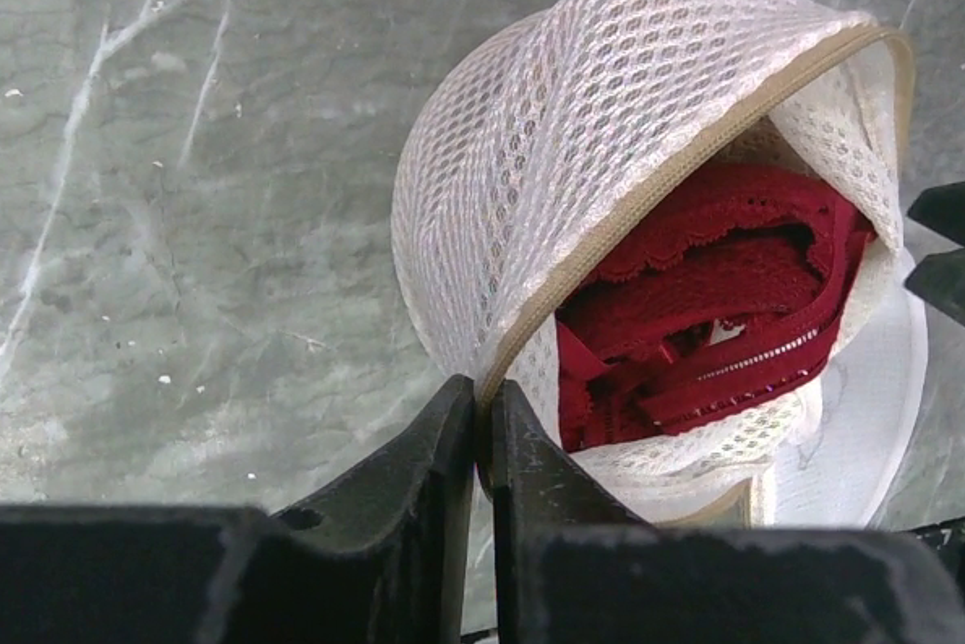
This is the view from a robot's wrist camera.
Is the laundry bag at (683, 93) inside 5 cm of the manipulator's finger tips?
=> no
